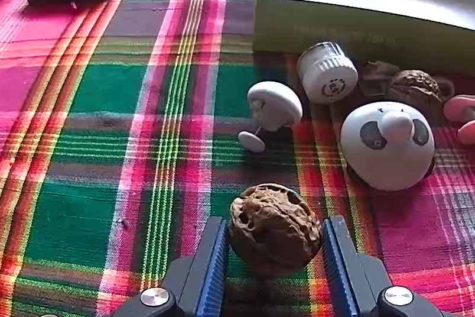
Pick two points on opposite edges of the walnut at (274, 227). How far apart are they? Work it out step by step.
Physical span: about 2.8 cm
Edge pixels: (241, 260), (304, 200)
Apparent span = sqrt((304 - 241)^2 + (260 - 200)^2) = 87 px
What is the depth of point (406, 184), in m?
0.15
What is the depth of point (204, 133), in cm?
16.3
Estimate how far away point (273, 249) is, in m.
0.11
